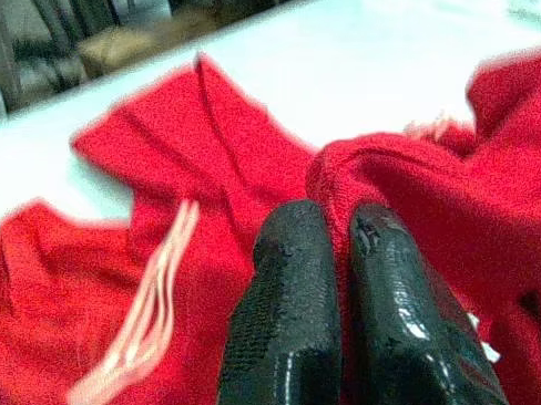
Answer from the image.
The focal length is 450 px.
Which is farther out, the spot at (18,315) or the spot at (324,196)?
=> the spot at (18,315)
Which is farther out, the spot at (520,170) or the spot at (232,261)?
=> the spot at (232,261)
Which is farther out, the spot at (145,375) or the spot at (313,240)?
=> the spot at (145,375)
Camera distance of the spot at (4,355) in centimetres? Roughly is fine. Spell it out.
=> twenty-two centimetres
